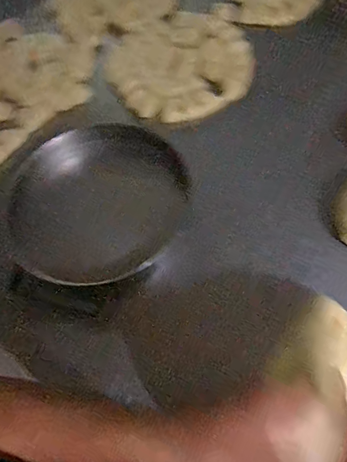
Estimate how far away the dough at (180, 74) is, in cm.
78.1
